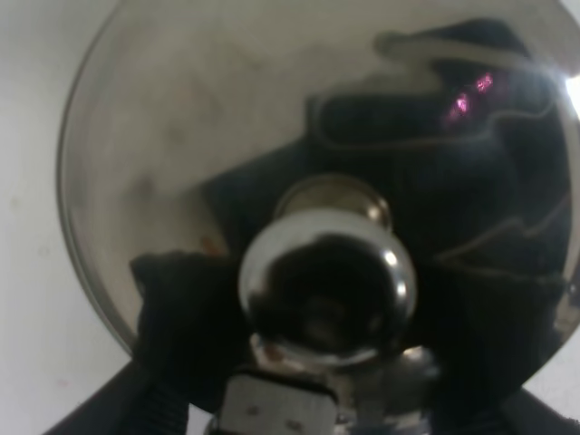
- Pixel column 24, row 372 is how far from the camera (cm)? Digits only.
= 18.8
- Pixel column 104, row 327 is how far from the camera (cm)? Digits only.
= 18.2
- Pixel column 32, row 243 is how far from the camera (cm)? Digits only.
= 17.5
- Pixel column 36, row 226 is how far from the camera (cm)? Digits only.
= 17.4
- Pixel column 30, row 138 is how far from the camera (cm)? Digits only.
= 16.7
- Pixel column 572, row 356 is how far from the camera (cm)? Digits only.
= 17.8
